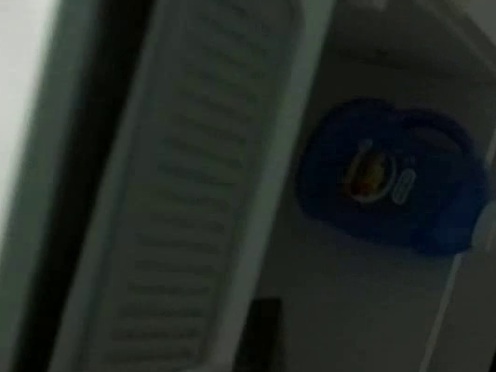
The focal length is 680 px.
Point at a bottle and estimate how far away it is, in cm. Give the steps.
Position in the image: (394, 183)
Edges: (405, 247), (437, 113)
Size in pixels = sqrt((437 - 405)^2 + (247 - 113)^2) = 138 px
Physical size: about 7.1 cm
Distance = focal length * physical size / size in pixels = 680 * 7.1 / 138 = 35.0 cm
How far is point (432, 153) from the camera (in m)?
0.344
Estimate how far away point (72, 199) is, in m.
0.141
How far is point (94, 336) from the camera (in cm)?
15.7
